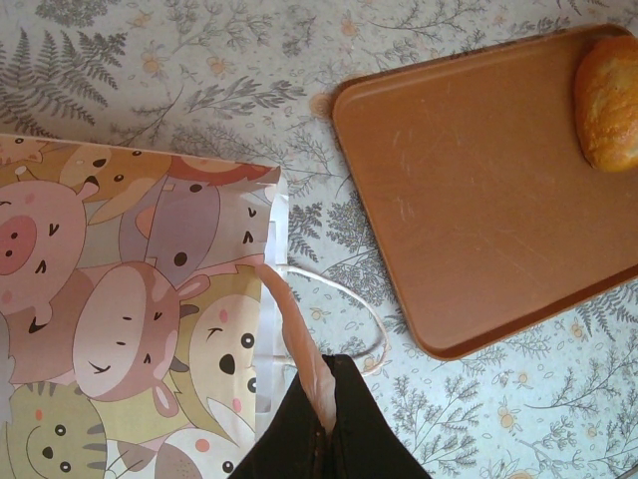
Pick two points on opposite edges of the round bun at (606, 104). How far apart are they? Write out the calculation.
Physical size ≈ 13.7 cm
Edge pixels: (606, 38), (606, 171)
Size in pixels = 171 − 38 = 133 px
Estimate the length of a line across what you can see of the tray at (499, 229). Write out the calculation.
Physical size ≈ 27.8 cm
Edge pixels: (474, 54), (545, 318)
Size in pixels = √((545 − 474)² + (318 − 54)²) = 273 px
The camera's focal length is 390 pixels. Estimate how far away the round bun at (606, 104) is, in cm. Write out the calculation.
Distance from the camera = focal length × physical size ÷ size in pixels = 390 × 13.7 ÷ 133 = 40.2 cm
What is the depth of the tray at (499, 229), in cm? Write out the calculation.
Distance from the camera = focal length × physical size ÷ size in pixels = 390 × 27.8 ÷ 273 = 39.7 cm
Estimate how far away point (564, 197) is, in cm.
40.0
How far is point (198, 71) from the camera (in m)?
0.351
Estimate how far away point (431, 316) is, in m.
0.354
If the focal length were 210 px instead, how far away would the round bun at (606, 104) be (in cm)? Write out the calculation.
Distance from the camera = focal length × physical size ÷ size in pixels = 210 × 13.7 ÷ 133 = 21.6 cm
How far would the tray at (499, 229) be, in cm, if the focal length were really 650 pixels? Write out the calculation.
Distance from the camera = focal length × physical size ÷ size in pixels = 650 × 27.8 ÷ 273 = 66.2 cm
